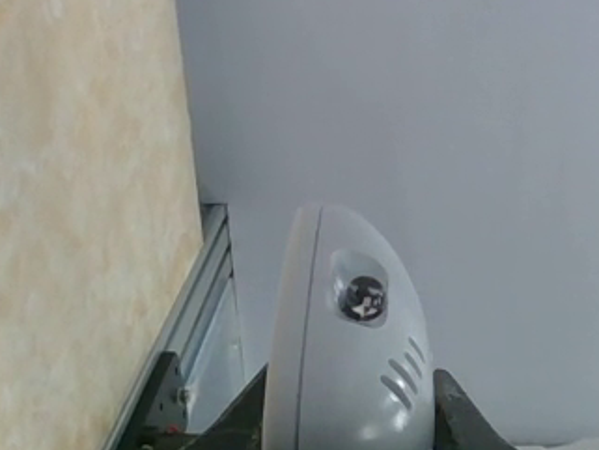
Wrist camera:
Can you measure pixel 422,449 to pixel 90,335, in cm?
38.4 centimeters
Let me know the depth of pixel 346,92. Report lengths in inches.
27.5 inches
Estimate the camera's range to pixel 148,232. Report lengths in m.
0.556 meters
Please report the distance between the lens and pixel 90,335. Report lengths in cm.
45.7 centimeters
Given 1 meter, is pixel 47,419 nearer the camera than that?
Yes
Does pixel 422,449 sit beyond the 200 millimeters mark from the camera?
No
